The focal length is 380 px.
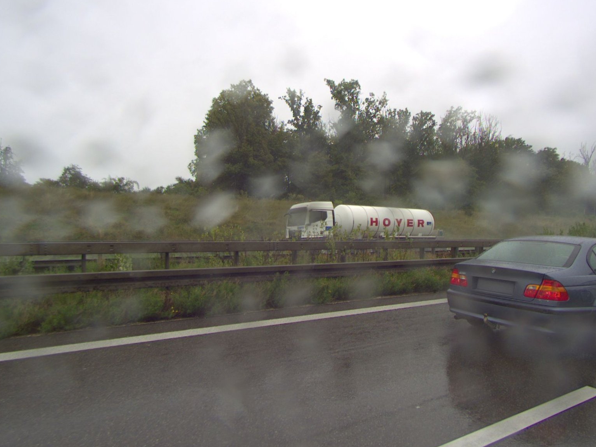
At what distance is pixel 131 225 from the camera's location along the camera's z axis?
29.8 meters

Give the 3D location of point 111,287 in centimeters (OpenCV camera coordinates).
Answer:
(-299, 99, 601)

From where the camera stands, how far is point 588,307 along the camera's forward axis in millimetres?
4274

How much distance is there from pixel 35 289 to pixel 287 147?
52.4 meters

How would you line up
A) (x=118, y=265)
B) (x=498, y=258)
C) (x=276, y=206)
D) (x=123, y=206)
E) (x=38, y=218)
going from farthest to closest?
(x=276, y=206) → (x=123, y=206) → (x=38, y=218) → (x=118, y=265) → (x=498, y=258)

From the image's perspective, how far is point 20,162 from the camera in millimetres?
54541

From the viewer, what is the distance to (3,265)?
6.40 m

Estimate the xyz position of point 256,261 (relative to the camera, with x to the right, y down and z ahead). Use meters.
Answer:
(-0.94, 0.82, 8.47)

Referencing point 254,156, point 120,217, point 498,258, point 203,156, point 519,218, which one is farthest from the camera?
point 519,218

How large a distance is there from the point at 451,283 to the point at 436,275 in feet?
1.25

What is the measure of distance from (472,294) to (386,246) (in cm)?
536

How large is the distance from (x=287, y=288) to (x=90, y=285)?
3.39 metres

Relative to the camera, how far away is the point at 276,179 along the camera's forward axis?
58115 millimetres

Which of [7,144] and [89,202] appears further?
[7,144]

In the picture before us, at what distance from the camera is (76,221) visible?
1100 inches

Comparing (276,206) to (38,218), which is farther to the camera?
(276,206)

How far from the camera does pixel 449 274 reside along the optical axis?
507cm

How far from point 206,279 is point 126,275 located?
1.33m

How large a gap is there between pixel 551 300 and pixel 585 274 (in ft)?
1.45

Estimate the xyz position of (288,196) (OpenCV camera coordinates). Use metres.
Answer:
(-1.22, -3.24, 47.53)

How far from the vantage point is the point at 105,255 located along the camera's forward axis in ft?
27.2

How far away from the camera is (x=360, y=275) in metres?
8.37

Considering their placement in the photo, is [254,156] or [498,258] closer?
[498,258]
